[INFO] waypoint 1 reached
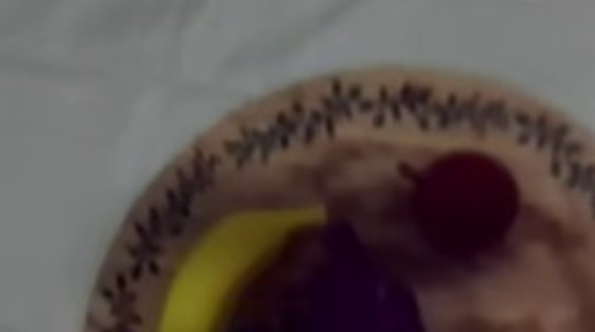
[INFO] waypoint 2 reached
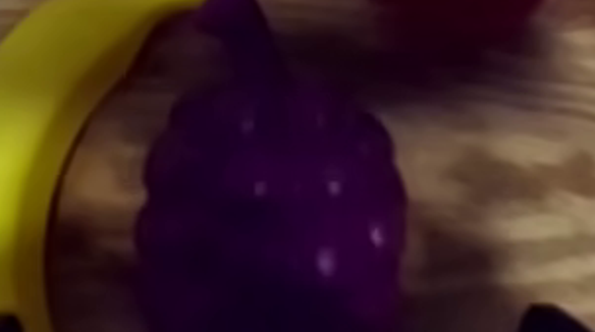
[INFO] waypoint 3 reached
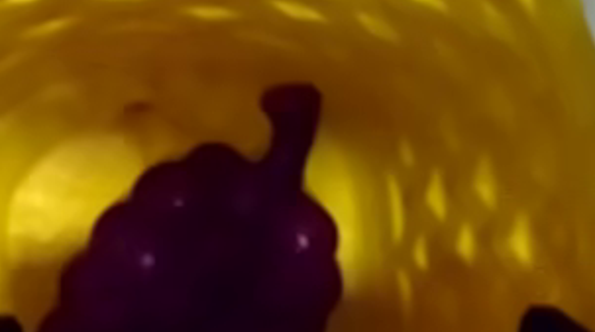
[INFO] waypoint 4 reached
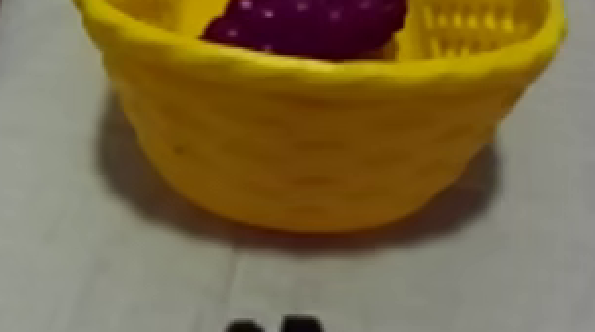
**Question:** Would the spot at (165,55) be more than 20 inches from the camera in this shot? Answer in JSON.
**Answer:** {"value": false}

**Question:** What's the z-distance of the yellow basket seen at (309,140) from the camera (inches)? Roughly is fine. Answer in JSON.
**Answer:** {"value_in": 10}

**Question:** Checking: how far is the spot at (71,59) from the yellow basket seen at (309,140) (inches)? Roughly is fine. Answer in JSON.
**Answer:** {"value_in": 7}

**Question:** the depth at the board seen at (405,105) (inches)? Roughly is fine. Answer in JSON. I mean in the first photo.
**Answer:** {"value_in": 15}

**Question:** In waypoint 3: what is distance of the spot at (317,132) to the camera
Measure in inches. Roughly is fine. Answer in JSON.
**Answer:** {"value_in": 9}

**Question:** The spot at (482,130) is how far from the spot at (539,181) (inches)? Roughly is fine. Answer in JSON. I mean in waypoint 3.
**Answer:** {"value_in": 1}

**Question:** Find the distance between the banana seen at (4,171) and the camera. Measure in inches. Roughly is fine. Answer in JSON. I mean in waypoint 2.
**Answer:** {"value_in": 7}

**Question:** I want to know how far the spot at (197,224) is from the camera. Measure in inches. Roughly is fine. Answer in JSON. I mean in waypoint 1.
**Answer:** {"value_in": 15}

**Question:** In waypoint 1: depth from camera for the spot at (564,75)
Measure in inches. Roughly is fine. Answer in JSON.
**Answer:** {"value_in": 15}

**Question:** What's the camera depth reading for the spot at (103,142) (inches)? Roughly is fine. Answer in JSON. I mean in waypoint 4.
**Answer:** {"value_in": 13}

